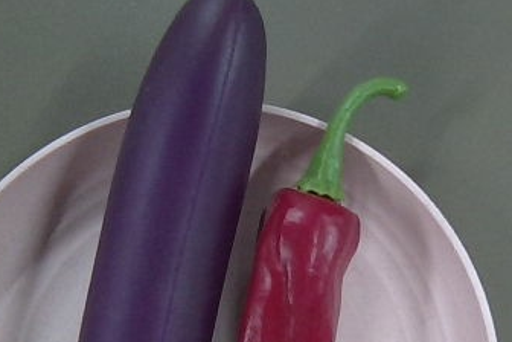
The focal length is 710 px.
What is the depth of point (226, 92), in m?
0.21
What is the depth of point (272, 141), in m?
0.26
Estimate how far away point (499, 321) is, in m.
0.27
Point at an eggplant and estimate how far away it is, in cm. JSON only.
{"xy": [180, 179], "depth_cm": 20.7}
